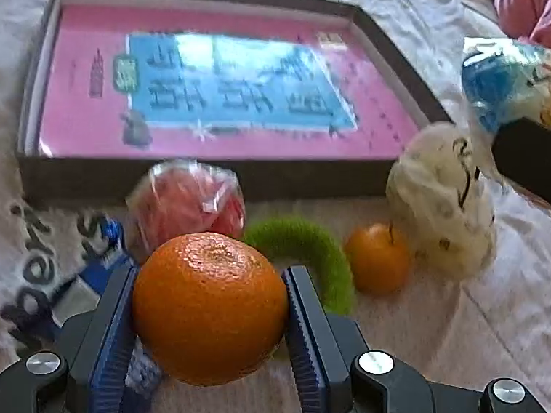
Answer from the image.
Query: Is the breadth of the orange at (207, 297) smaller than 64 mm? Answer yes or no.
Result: Yes
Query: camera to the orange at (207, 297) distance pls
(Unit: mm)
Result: ~96 mm
